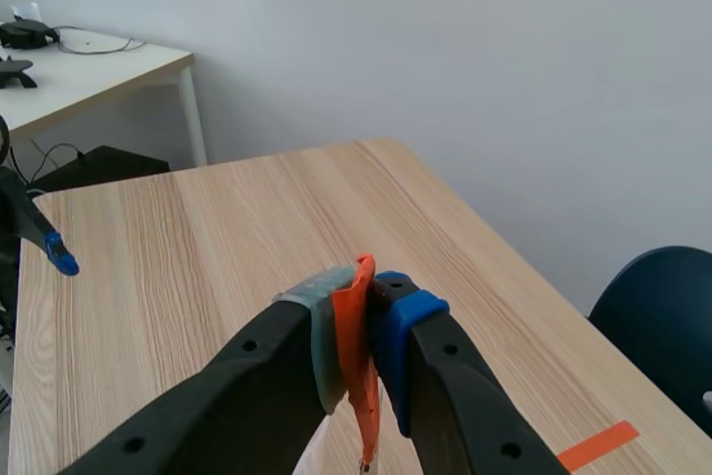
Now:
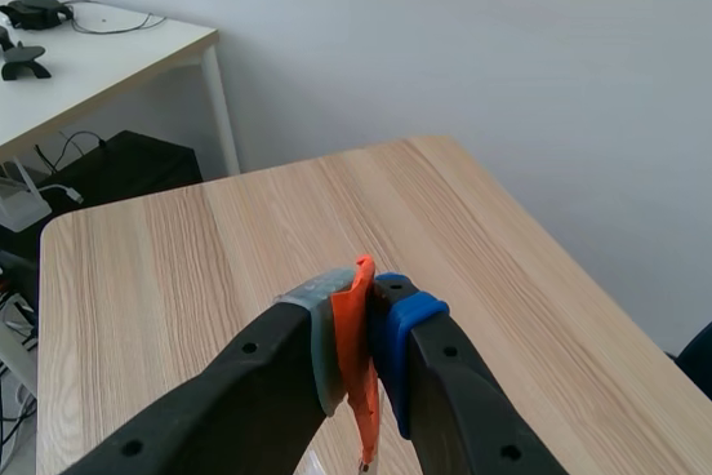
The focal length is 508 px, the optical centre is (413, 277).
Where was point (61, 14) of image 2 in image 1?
[48, 37]
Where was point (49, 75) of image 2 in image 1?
[35, 85]
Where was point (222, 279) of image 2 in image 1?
[187, 245]
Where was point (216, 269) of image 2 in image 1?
[181, 238]
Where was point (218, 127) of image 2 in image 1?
[191, 142]
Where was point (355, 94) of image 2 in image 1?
[317, 111]
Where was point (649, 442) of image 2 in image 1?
[547, 367]
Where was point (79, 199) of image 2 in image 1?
hidden
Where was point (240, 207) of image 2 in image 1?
[206, 191]
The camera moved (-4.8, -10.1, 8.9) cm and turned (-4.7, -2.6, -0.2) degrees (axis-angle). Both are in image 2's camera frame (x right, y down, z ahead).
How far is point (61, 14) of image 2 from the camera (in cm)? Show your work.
Match in image 1: (48, 37)
Lens distortion: too large to triangulate
Depth ≈ 109.8 cm
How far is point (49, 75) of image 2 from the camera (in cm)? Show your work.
Match in image 1: (35, 85)
Lens distortion: small
Corrected for the turn = (35, 85) rotated by (4.7, 2.6, 0.2) degrees = (58, 42)
Disparity in y = 42 - 75 = -33 px
Pixels from centre = 42 - 277 = -235 px
Depth = (focal length * move down - pixels from centre * move ahead) / disparity = (508 * (-10.1) - (-235) * 8.9) / (-33) = (-5130.8 - (-2091.5)) / (-33) = -3039.3 / (-33) = 92.1 cm
